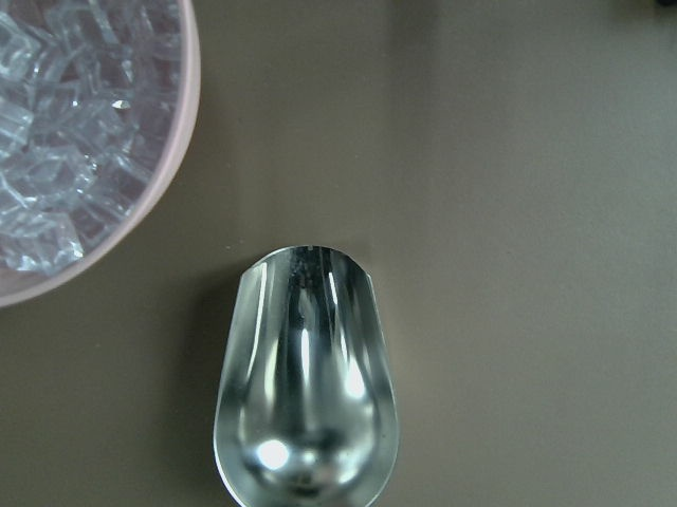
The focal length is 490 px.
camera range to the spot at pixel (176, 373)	299 millimetres
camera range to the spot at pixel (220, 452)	263 millimetres
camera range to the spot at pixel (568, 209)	279 millimetres
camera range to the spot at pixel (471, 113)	272 millimetres
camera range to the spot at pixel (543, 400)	297 millimetres
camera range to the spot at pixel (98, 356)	298 millimetres
